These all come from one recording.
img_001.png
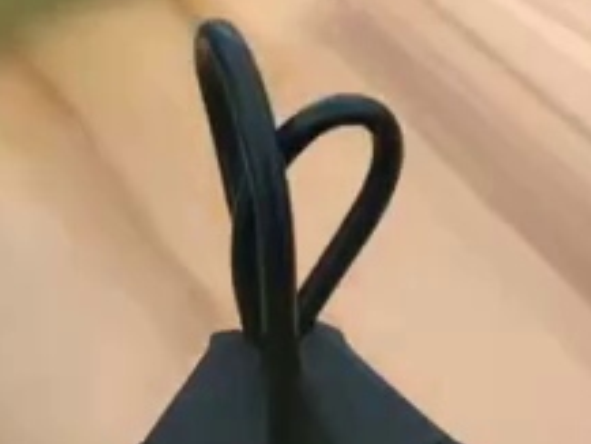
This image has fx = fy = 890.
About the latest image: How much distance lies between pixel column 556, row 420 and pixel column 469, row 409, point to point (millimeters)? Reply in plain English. As the crow flies, pixel column 556, row 420 to pixel column 469, row 409 is 28mm.
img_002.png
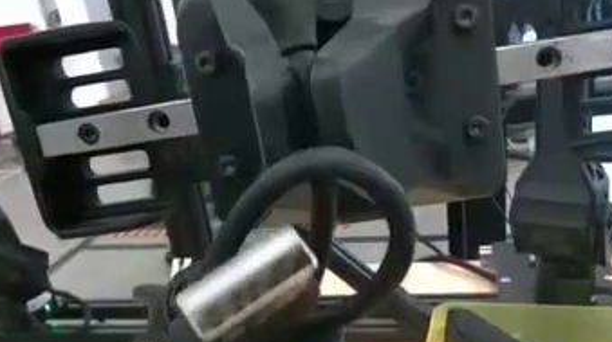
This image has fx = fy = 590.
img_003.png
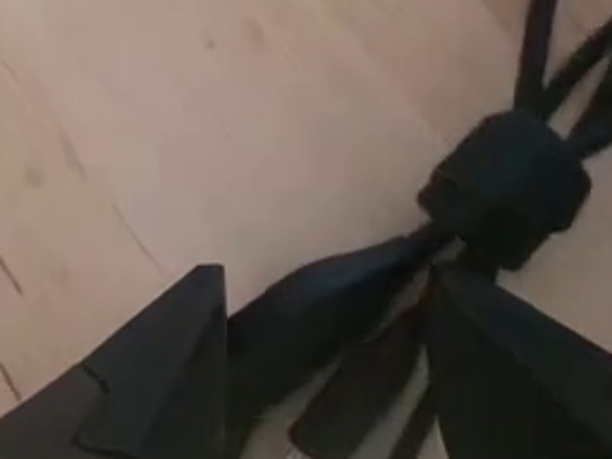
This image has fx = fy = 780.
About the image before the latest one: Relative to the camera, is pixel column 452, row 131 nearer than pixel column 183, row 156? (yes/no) yes
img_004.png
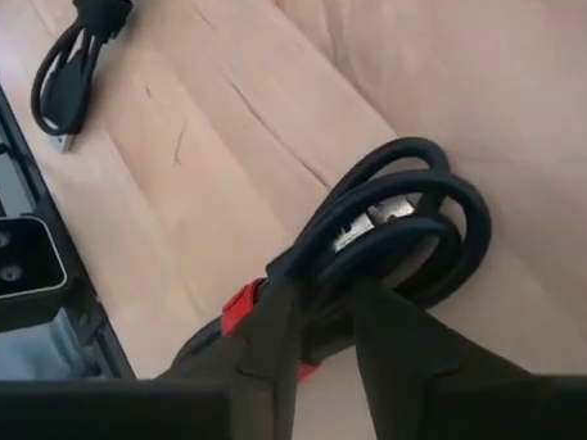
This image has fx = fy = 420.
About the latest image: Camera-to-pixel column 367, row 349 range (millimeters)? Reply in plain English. The depth of pixel column 367, row 349 is 94mm.
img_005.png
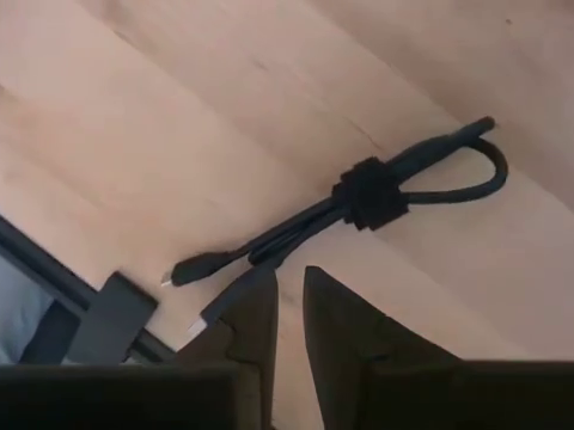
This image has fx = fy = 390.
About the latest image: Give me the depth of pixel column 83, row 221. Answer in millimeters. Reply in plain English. Pixel column 83, row 221 appears at a camera distance of 164mm.
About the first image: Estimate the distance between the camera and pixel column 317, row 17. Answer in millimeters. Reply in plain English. The z-distance from the camera to pixel column 317, row 17 is 434mm.
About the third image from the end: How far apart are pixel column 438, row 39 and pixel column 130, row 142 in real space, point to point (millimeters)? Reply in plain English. Taking depth into account, pixel column 438, row 39 and pixel column 130, row 142 are 52mm apart.
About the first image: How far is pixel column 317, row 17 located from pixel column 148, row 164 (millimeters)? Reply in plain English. The direct distance between pixel column 317, row 17 and pixel column 148, row 164 works out to 112mm.
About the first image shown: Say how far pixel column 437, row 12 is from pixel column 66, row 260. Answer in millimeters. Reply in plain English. Pixel column 437, row 12 and pixel column 66, row 260 are 205mm apart.
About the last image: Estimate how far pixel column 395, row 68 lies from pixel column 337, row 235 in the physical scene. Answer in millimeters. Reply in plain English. Taking depth into account, pixel column 337, row 235 and pixel column 395, row 68 are 59mm apart.
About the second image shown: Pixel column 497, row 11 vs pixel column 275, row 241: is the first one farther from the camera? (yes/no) yes
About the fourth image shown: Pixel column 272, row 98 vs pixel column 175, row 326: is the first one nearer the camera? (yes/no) yes
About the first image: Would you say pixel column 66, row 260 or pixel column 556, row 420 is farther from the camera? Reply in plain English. Comparing pixel column 556, row 420 and pixel column 66, row 260, the more distant object is pixel column 66, row 260.
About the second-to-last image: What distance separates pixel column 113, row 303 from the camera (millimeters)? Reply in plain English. Relative to the camera, pixel column 113, row 303 sits at a depth of 190mm.
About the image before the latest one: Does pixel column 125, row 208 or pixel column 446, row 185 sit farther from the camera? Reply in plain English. Comparing pixel column 446, row 185 and pixel column 125, row 208, the more distant object is pixel column 125, row 208.
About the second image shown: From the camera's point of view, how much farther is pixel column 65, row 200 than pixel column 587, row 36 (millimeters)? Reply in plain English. The depth of pixel column 65, row 200 minus the depth of pixel column 587, row 36 comes out to 31mm.
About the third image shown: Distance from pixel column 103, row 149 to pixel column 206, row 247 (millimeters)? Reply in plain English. The distance of pixel column 206, row 247 from pixel column 103, row 149 is about 24mm.
